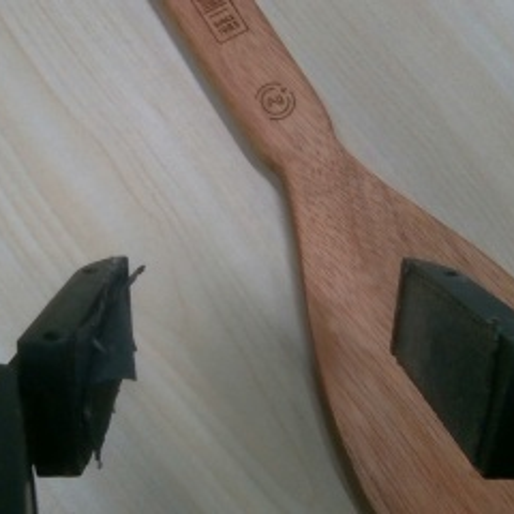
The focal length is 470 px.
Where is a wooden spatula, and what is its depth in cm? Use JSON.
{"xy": [363, 230], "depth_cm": 13.5}
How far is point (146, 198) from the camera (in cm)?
14.2
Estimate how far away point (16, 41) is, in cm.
14.6
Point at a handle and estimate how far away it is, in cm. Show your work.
Pixel: (255, 78)
Edges: (223, 97), (287, 54)
Size in the image = √((287 − 223)² + (97 − 54)²) = 77 px
Actual size ≈ 2.4 cm
Distance = focal length × actual size / size in the image = 470 × 2.4 / 77 = 14.6 cm
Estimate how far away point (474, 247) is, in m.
0.142
